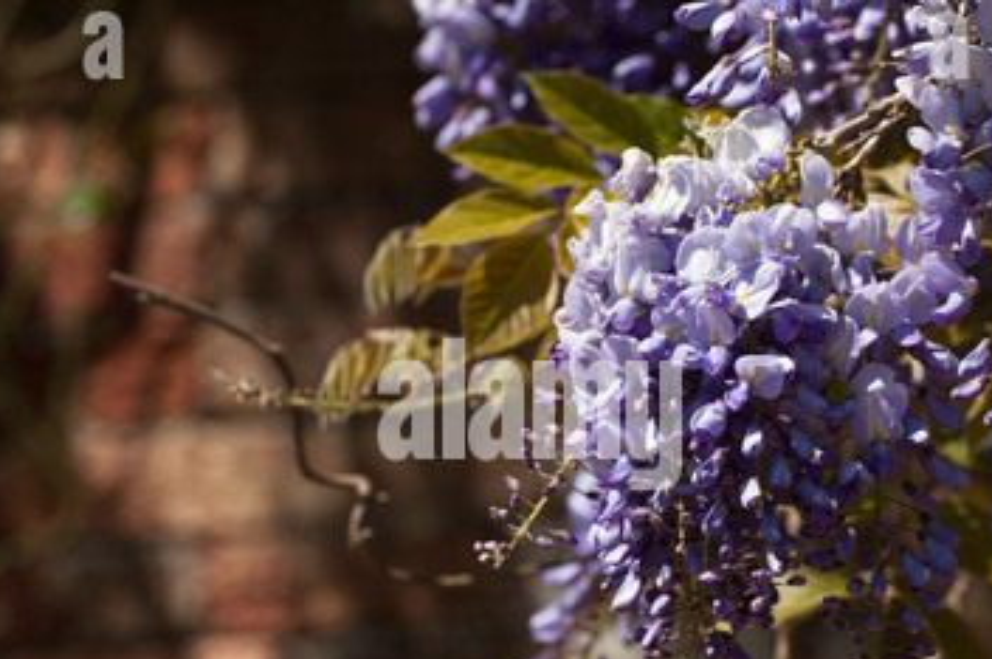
depth at pixel <218, 116>: 1401 millimetres
dist the hanging flower raceme seen at <751, 401> to the green leaf seen at <525, 159>: 189 millimetres
farthest of the brown branch seen at <297, 435> and the hanging flower raceme seen at <751, 401>: The brown branch
the green leaf seen at <525, 159> depth estimate: 945 millimetres
the brown branch seen at <297, 435> to pixel <677, 347> straight line: 274 millimetres
farther object (pixel <235, 150> | pixel <677, 347>): Pixel <235, 150>
estimated depth of pixel <680, 497>: 806 millimetres
